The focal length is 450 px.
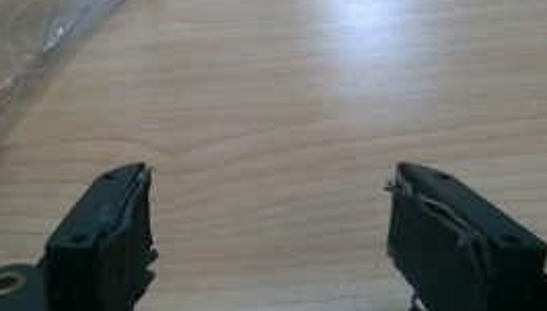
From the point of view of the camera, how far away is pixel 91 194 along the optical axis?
82 millimetres

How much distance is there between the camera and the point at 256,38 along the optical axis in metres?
0.235

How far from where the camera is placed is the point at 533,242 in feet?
0.229

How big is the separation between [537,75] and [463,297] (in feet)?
0.461

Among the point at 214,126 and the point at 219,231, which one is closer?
the point at 219,231

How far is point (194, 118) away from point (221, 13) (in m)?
0.091

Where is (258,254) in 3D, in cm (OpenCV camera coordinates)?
(-0.5, 3.2, 14.4)

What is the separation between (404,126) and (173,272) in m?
0.100

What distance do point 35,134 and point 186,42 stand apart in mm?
92

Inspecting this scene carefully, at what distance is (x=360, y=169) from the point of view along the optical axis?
6.41 inches

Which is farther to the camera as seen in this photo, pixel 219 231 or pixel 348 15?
pixel 348 15

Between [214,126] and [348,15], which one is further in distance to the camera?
[348,15]

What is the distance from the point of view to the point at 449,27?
214mm

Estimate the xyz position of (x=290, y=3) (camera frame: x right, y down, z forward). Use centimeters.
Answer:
(0.9, -8.5, 25.3)

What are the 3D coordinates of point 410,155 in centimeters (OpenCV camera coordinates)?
(4.8, 0.0, 16.4)

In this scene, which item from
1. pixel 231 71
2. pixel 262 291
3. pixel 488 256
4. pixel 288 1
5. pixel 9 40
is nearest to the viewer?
pixel 488 256

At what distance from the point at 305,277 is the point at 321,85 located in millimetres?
92

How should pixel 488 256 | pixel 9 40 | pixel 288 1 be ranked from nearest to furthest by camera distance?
pixel 488 256, pixel 288 1, pixel 9 40

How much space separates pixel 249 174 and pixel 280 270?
0.043 meters

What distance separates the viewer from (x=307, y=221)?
15.0cm

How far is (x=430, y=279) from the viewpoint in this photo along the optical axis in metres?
0.085

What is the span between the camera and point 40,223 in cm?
16.6

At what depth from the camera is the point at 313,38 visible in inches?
8.90
